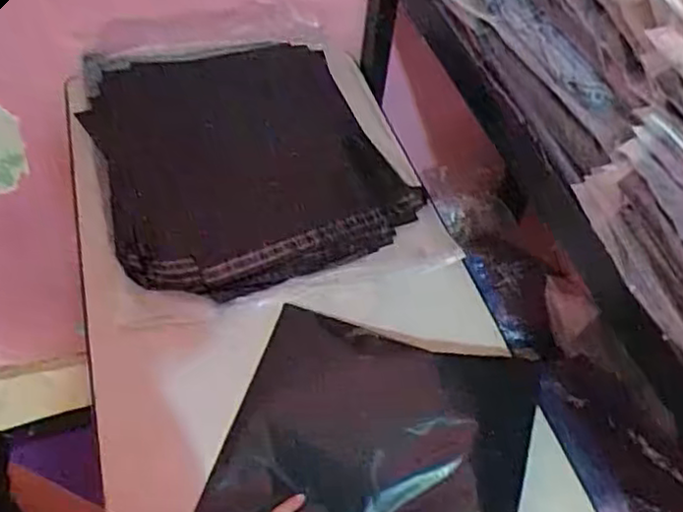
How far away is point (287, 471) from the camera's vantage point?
68.9 cm

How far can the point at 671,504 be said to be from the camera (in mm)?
1063

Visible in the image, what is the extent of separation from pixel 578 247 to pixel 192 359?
85.8 centimetres

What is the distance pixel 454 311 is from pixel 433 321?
2.8 cm

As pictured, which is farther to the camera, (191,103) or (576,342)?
(576,342)

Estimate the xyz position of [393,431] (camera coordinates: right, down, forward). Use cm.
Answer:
(5.0, 17.1, 68.3)

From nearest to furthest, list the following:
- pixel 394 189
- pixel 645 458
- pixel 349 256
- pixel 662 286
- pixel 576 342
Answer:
pixel 662 286 → pixel 349 256 → pixel 394 189 → pixel 645 458 → pixel 576 342

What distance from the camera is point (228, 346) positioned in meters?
0.769

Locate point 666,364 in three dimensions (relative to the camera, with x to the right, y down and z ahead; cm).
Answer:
(53.2, 17.8, 115.0)

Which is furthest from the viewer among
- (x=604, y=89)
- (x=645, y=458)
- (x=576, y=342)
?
(x=576, y=342)

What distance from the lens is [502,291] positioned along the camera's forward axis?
1.446m

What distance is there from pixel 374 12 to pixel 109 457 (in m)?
0.738

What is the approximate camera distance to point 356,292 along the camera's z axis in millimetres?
809

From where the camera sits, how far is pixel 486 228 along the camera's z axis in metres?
1.398

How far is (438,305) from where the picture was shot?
2.689ft

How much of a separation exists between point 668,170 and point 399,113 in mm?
795

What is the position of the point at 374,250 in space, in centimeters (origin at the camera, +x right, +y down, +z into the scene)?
(4.0, -0.7, 84.8)

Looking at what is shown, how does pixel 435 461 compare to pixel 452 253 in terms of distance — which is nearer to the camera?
pixel 435 461

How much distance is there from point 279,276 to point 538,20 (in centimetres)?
38.8

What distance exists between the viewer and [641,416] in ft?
3.723

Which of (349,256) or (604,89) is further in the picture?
(349,256)

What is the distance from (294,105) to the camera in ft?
3.242

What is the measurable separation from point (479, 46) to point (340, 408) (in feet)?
1.391
